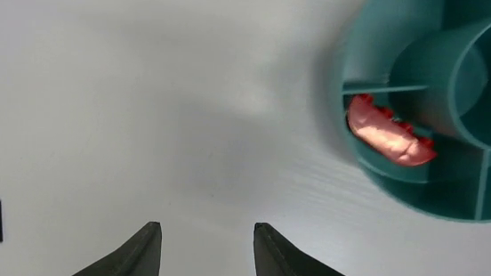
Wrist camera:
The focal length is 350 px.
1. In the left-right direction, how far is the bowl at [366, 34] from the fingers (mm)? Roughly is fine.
107 mm right
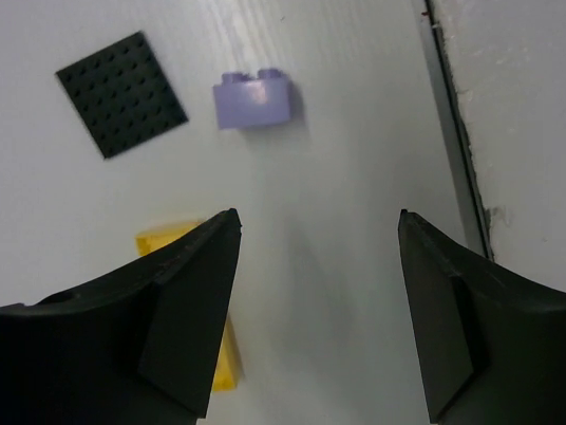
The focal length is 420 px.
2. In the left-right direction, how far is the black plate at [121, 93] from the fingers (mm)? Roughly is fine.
99 mm left
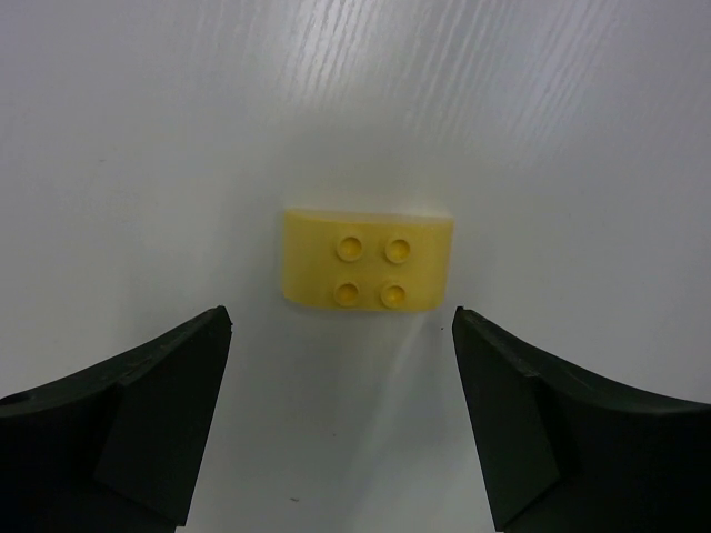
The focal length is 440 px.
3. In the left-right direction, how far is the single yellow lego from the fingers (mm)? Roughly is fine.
9 mm right
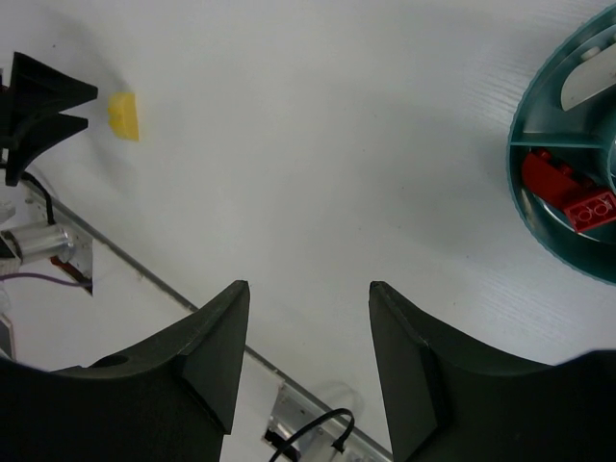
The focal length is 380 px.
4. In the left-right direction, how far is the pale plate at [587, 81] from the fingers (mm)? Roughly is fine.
157 mm right
